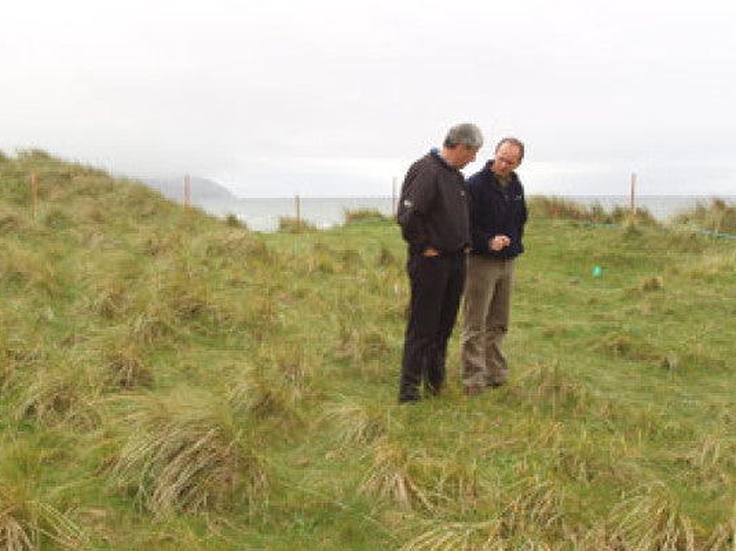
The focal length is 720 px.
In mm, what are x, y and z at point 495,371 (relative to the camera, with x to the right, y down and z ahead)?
(884, 670, 5043)

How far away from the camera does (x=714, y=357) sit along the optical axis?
19.0 ft

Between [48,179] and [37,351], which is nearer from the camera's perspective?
[37,351]

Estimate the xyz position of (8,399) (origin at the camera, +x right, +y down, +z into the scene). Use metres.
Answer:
(-2.18, 0.75, 4.23)

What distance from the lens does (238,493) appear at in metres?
3.22

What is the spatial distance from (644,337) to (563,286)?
266 cm

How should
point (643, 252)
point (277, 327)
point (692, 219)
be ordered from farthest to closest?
point (692, 219), point (643, 252), point (277, 327)

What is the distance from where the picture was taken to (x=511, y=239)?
475cm

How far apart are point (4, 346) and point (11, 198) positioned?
28.9ft

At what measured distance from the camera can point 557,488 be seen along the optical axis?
3081 mm

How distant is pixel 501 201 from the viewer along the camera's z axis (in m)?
4.71

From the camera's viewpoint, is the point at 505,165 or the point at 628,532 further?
the point at 505,165

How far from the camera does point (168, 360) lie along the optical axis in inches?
206

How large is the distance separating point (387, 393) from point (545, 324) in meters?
2.78

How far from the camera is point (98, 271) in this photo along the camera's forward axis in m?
7.14

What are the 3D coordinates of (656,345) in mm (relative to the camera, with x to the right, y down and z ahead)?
(2346, 577, 6018)

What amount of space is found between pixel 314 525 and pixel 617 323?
4904mm

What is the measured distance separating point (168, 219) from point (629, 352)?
27.4ft

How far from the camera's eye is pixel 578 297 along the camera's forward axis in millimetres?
8485

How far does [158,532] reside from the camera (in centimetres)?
286

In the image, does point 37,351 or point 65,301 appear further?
point 65,301

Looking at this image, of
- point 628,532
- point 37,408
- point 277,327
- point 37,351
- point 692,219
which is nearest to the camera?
point 628,532

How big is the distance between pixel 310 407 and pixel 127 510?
5.13 feet
